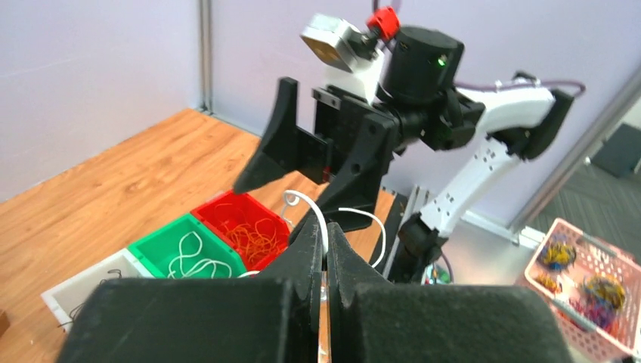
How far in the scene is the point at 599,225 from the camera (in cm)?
249.8

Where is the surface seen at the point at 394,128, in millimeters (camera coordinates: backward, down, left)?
(-244, -42, -51)

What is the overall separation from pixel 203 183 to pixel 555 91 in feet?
2.380

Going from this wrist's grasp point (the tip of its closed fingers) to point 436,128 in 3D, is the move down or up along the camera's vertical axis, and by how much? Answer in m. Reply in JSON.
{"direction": "up", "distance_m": 0.081}

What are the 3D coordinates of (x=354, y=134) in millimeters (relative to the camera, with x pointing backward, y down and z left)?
(-282, -43, -24)

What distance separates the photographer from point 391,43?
30.0 cm

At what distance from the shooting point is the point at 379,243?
770mm

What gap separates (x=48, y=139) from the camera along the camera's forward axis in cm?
67.2

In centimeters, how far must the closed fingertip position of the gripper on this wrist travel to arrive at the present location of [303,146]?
19.6

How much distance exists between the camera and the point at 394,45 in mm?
302

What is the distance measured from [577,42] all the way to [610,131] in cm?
19.7

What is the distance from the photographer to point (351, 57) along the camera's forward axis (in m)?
0.263

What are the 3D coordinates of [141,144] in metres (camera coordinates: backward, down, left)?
(-0.856, -0.105, 0.487)

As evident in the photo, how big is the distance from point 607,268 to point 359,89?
0.889m

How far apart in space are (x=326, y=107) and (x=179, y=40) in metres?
0.776

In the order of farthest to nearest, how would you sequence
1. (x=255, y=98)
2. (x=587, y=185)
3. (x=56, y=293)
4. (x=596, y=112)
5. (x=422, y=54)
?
(x=587, y=185)
(x=255, y=98)
(x=596, y=112)
(x=56, y=293)
(x=422, y=54)

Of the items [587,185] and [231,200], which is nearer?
[231,200]

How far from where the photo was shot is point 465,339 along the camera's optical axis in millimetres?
31

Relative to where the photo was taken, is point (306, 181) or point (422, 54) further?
point (306, 181)

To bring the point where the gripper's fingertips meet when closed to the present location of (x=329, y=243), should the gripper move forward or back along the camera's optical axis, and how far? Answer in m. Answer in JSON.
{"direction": "back", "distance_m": 0.038}

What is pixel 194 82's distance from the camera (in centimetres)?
101.3

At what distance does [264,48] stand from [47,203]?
2.070ft

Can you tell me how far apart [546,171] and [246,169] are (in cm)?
77.5

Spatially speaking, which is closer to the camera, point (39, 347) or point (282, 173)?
point (282, 173)

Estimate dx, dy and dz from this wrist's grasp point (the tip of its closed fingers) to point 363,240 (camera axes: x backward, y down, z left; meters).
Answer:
(-0.617, 0.111, -0.087)

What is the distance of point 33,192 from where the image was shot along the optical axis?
671 millimetres

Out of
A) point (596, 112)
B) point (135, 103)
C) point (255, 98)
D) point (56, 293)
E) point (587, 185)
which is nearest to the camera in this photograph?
point (56, 293)
